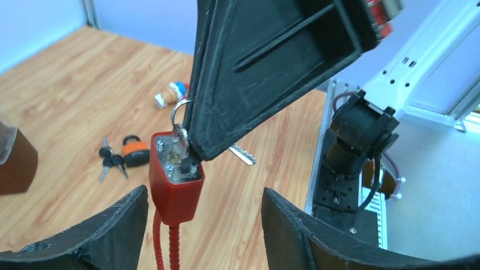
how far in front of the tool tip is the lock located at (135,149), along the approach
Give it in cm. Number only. 24
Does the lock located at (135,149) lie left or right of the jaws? left
